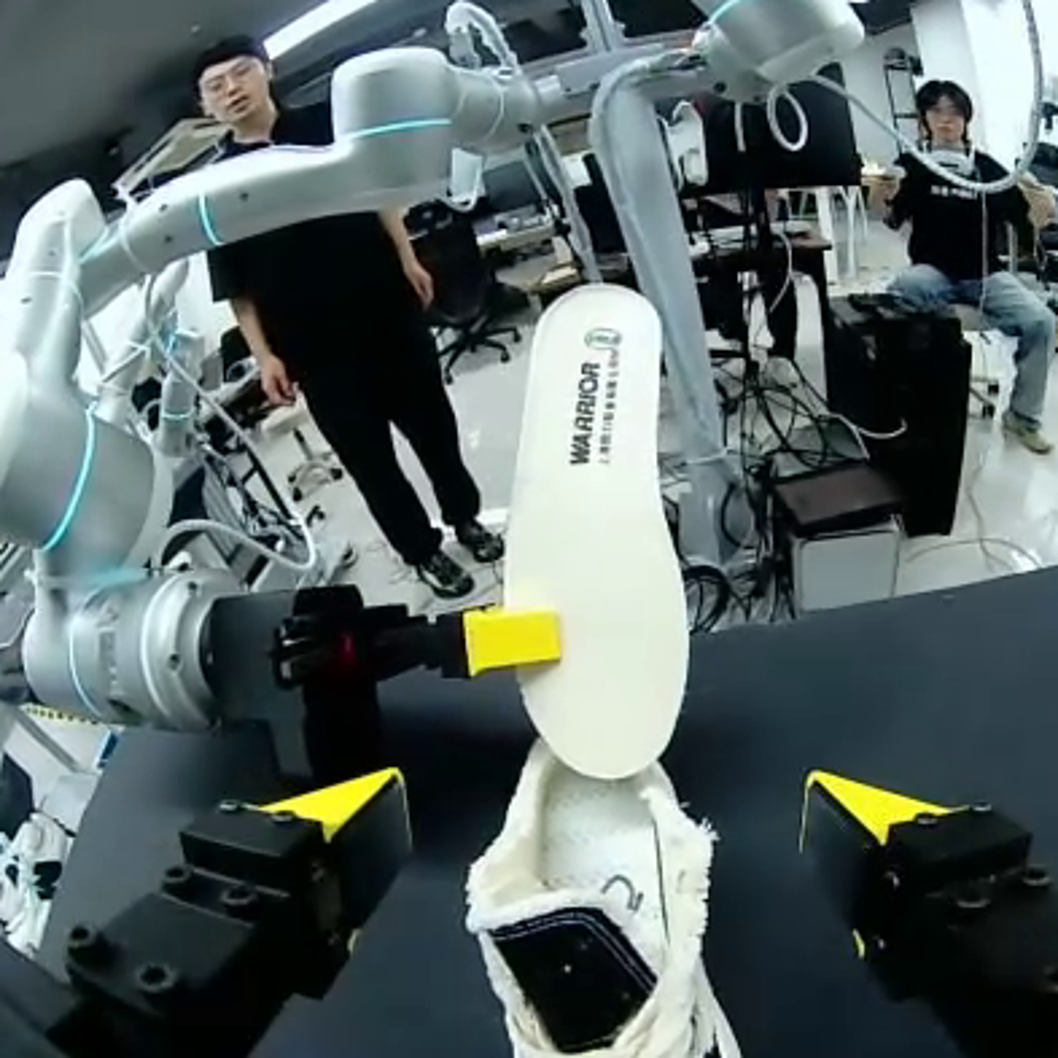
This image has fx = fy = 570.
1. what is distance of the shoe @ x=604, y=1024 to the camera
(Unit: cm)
It's roughly 15.3 cm from the lens.
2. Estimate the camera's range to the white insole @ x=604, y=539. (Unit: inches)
About 9.7 in from the camera.
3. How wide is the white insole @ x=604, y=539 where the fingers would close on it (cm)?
Best guess: 7.0 cm.
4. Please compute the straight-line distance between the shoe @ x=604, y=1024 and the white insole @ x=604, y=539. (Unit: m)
Close to 0.195 m.
